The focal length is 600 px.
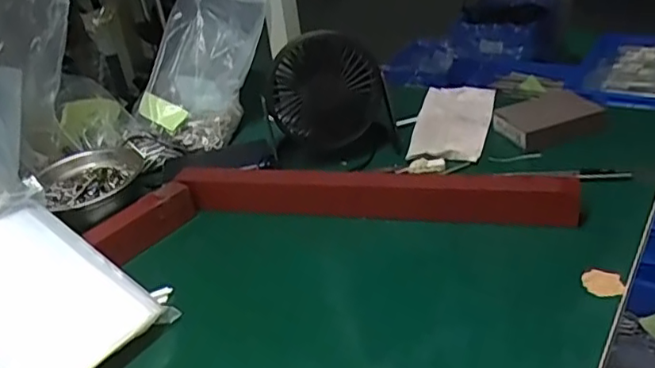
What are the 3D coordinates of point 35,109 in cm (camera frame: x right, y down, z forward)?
(-32.1, -8.2, 66.4)

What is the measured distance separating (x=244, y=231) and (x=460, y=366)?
0.281 metres

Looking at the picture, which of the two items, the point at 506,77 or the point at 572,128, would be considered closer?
the point at 572,128

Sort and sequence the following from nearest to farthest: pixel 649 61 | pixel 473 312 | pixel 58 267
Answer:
pixel 473 312 → pixel 58 267 → pixel 649 61

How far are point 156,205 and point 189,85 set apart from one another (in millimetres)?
246

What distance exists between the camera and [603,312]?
43.6 centimetres

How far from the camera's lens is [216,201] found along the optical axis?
638 mm

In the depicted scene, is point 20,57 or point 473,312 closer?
point 473,312

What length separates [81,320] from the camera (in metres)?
0.469

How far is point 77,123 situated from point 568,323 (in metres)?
0.592

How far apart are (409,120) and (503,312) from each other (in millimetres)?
359

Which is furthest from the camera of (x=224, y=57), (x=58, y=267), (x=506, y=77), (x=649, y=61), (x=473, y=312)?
(x=506, y=77)

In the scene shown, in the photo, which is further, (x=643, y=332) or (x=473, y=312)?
(x=643, y=332)

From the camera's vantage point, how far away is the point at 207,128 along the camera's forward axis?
76.1 centimetres

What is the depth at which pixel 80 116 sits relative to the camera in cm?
73.4

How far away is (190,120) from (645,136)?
521 mm

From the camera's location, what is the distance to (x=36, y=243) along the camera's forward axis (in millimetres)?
499

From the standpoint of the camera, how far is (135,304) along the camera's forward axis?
48.5 cm

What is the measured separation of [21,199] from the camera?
0.547 meters

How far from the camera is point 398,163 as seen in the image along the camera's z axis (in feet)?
2.177

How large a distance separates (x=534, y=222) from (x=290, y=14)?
1.247 feet

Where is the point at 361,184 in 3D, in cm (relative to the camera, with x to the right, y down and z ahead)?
(3.2, 0.0, 57.8)

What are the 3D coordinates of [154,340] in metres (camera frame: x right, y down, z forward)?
(-0.142, 0.128, 0.494)
